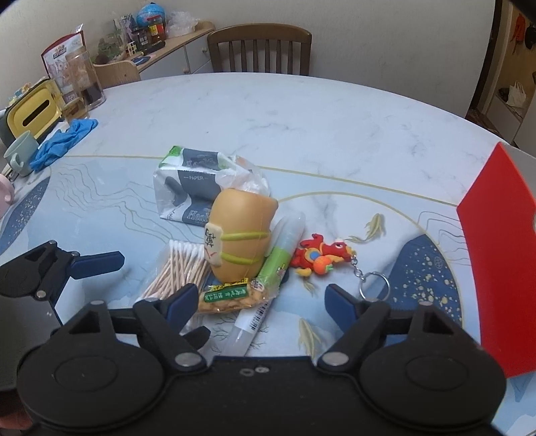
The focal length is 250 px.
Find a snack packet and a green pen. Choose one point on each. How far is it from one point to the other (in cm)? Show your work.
Snack packet: pixel (231, 297), depth ~ 16.6 cm
Green pen: pixel (268, 278), depth ~ 18.0 cm
Gap in the image plane ~ 2.8 cm
Depth gap = 18.0 - 16.6 = 1.4 cm
Total distance = sqrt(gap in the image plane**2 + depth gap**2) = sqrt(2.8**2 + 1.4**2) = 3.1 cm
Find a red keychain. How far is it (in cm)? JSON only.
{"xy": [321, 258], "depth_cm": 19.4}
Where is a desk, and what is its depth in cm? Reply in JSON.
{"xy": [301, 110], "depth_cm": 35.7}
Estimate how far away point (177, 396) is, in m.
0.043
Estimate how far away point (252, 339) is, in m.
0.169
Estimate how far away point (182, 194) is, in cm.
23.8
